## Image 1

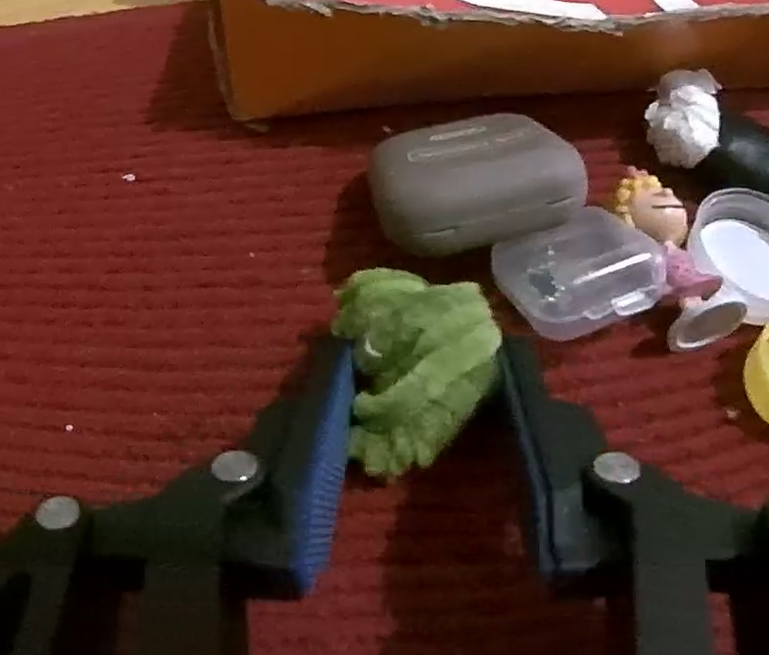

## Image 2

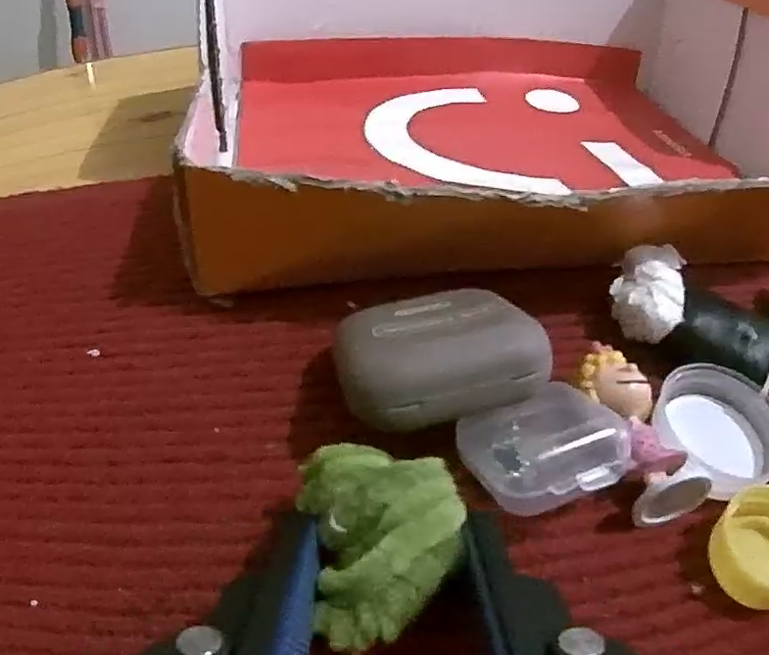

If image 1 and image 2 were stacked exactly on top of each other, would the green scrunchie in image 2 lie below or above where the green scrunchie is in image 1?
Below.
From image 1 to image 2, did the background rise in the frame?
No.
